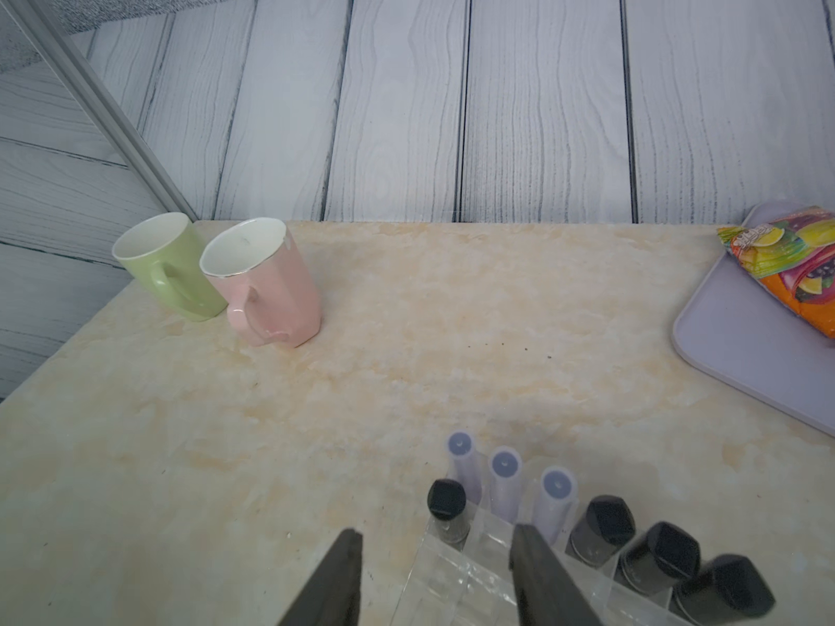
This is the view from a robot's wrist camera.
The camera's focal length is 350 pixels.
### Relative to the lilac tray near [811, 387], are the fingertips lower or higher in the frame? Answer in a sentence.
The fingertips are lower in the frame.

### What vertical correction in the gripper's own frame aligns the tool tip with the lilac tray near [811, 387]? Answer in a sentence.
It's 6 centimeters down in the gripper's frame.

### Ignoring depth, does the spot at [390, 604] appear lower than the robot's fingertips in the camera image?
Yes.

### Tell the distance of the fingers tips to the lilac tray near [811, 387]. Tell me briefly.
Around 33 centimeters to the lilac tray near [811, 387].

